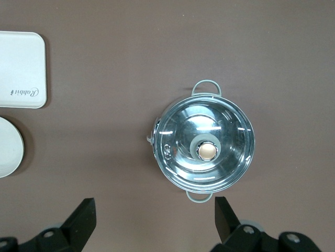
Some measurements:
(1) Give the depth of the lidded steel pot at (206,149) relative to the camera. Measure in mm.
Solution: Roughly 435 mm.
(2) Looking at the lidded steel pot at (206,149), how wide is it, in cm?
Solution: Roughly 24 cm.
